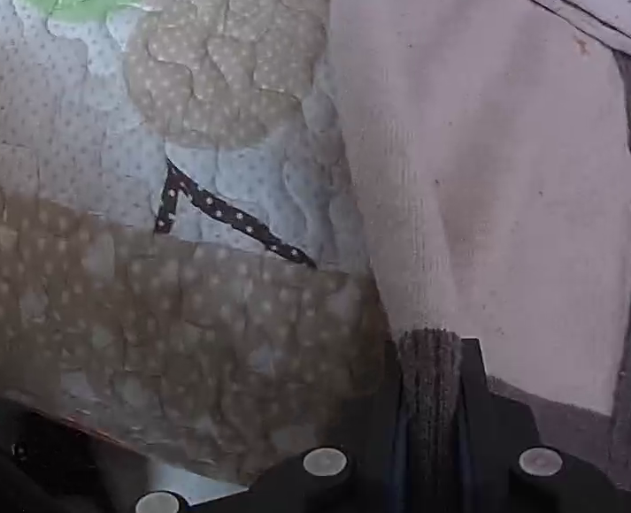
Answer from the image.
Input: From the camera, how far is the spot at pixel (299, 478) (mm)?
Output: 76 mm
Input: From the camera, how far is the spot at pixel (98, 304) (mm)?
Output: 177 mm
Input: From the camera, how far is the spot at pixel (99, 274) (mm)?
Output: 177 mm
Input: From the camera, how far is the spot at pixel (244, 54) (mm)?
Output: 203 mm
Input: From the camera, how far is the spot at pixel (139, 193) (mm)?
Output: 182 mm
